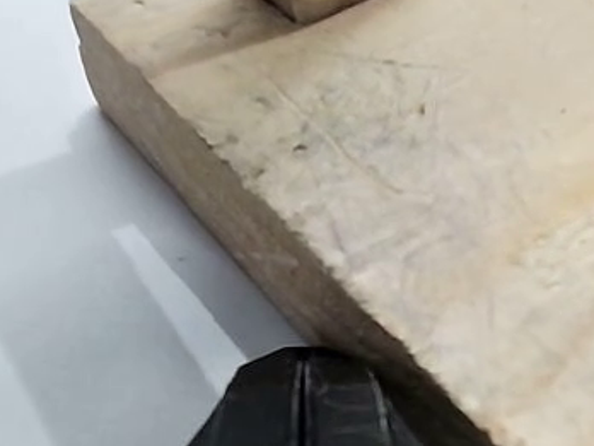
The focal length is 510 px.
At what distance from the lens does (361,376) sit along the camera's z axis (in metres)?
0.080

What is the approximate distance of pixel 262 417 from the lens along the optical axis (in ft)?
0.231

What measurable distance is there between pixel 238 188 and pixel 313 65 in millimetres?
30

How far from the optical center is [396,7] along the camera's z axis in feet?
0.377

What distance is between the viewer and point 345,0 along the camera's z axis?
0.113 meters

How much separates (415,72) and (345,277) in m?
0.047

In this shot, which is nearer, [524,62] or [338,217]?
[338,217]

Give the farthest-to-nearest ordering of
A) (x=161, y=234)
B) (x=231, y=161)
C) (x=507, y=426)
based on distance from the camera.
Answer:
(x=161, y=234), (x=231, y=161), (x=507, y=426)

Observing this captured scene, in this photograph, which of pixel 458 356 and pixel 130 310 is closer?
pixel 458 356

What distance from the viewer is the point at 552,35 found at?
0.111 meters

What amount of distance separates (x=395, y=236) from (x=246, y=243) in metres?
0.029

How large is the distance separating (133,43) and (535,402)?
0.306 ft

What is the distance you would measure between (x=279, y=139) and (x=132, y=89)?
0.036 metres

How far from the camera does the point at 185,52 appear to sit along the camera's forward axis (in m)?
0.105

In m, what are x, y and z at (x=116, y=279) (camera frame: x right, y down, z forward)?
(-0.037, 0.012, 0.105)

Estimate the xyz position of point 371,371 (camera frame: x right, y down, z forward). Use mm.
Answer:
(12, 24, 80)

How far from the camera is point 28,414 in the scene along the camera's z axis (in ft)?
0.281

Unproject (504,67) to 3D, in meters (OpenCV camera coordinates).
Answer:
(0.039, -0.028, 0.104)

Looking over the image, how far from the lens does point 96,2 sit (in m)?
0.115

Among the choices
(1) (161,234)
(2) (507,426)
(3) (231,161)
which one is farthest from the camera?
(1) (161,234)

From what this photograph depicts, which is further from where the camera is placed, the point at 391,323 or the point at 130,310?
the point at 130,310

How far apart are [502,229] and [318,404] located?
0.039 metres

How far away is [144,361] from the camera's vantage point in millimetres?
93
